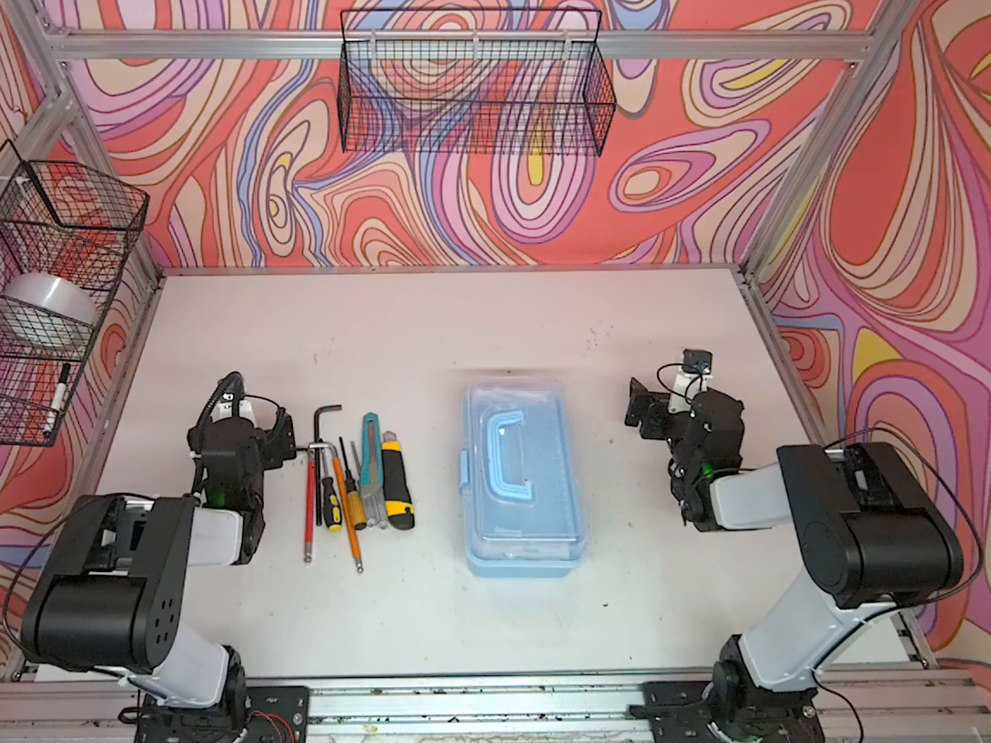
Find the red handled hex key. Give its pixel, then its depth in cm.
(310, 479), 93.9 cm
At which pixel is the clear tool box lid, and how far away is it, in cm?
(519, 481), 81.5 cm
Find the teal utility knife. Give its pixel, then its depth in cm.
(372, 438), 98.4 cm
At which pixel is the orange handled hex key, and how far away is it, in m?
(334, 457), 0.972 m
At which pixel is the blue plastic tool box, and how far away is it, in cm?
(520, 490), 81.1 cm
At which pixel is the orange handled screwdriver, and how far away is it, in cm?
(357, 498), 90.7 cm
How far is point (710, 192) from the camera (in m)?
1.163
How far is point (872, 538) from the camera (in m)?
0.486
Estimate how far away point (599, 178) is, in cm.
114.2
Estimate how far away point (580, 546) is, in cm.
79.8
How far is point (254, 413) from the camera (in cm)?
84.5
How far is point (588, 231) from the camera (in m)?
1.228
